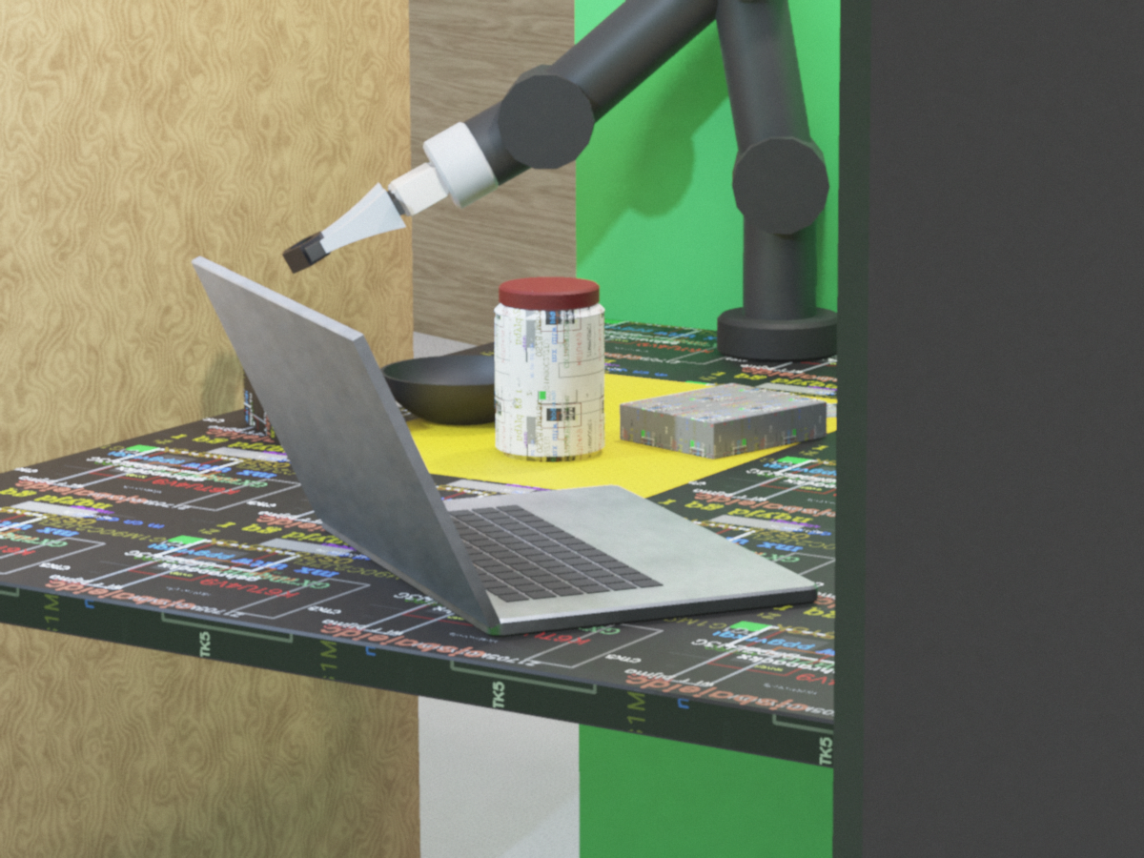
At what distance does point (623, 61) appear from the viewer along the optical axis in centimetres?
328.5

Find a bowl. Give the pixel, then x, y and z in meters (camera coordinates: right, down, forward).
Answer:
(445, 388), at (-0.102, -0.033, 2.969)

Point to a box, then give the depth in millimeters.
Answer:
(723, 420), 2876 millimeters

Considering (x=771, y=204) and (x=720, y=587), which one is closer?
(x=720, y=587)

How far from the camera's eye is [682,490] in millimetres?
2769

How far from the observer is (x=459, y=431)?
2.99m

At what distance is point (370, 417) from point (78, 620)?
27.7 centimetres

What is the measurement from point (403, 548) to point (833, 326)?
93.7cm

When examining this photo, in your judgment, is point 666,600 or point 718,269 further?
point 718,269

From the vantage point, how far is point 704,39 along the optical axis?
3405mm

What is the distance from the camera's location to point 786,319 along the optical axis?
329.8cm

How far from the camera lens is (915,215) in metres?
2.12

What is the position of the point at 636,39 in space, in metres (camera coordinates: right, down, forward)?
(0.057, -0.346, 3.276)

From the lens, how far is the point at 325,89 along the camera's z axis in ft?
11.47

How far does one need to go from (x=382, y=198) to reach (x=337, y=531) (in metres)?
0.74

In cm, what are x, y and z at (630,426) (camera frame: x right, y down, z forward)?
(4.7, -0.2, 294.1)

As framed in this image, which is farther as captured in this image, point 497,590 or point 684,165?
point 684,165

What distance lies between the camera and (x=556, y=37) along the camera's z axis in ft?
22.14

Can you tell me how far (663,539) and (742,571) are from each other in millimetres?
109
